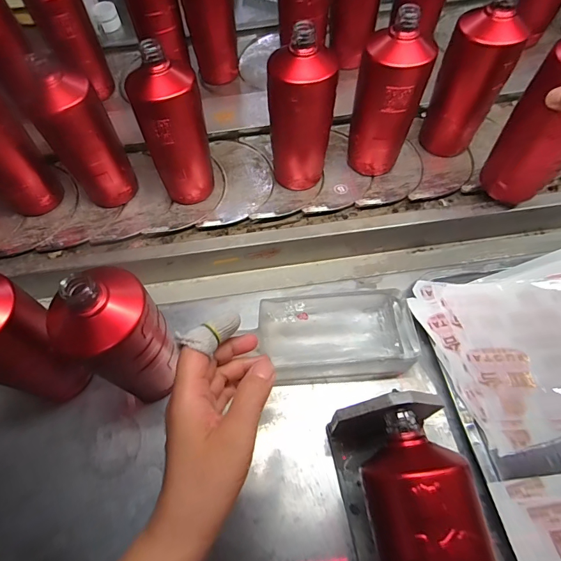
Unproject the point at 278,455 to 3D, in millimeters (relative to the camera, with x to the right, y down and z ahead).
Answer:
(-4, 188, 418)

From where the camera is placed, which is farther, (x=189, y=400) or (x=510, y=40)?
(x=510, y=40)

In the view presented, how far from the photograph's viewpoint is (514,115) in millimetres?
442

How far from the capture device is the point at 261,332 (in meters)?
0.439

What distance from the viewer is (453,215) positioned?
52.4 cm

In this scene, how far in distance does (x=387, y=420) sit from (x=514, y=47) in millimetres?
445

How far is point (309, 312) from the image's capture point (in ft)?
1.473

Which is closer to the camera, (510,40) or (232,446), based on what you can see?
(232,446)

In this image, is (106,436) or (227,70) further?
(227,70)

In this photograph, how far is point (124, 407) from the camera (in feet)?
1.445

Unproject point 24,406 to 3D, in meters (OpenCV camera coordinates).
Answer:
(-0.315, 0.154, 0.451)

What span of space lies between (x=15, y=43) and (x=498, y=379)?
0.853 metres

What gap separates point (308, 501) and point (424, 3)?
28.25 inches

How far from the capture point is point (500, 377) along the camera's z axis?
45.3 centimetres

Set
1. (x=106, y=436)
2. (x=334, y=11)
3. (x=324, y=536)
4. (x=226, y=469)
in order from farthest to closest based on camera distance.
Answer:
(x=334, y=11) → (x=106, y=436) → (x=324, y=536) → (x=226, y=469)

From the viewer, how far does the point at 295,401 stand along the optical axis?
448 millimetres

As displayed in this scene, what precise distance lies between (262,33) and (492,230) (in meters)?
0.597

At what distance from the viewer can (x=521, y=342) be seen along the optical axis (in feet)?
1.560

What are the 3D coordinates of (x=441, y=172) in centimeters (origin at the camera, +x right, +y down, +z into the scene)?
(24.0, -16.3, 57.7)

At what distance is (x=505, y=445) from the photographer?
1.372ft

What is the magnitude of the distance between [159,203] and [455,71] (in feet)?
1.451

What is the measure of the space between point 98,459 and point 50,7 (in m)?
0.645

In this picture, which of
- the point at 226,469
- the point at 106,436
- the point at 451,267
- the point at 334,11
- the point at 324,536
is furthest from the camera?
the point at 334,11
